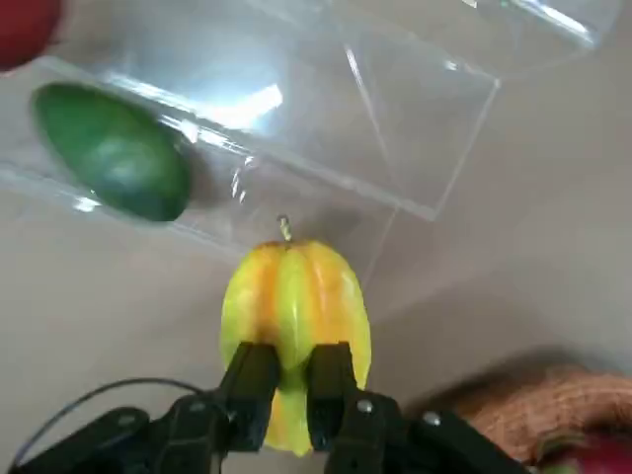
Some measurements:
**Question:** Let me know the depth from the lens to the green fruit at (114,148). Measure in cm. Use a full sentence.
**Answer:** The photo places the green fruit at (114,148) at a depth of 19.2 centimetres.

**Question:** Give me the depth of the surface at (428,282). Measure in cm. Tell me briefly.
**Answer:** The depth of the surface at (428,282) is 32.2 centimetres.

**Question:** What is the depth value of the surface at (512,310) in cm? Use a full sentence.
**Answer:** The camera sees the surface at (512,310) at a depth of 33.8 centimetres.

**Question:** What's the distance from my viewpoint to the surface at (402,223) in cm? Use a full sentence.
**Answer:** Along the camera's viewing axis, the surface at (402,223) is 30.7 centimetres out.

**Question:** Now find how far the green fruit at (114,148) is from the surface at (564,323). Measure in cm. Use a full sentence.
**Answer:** The real-world distance between the surface at (564,323) and the green fruit at (114,148) is approximately 38.4 centimetres.

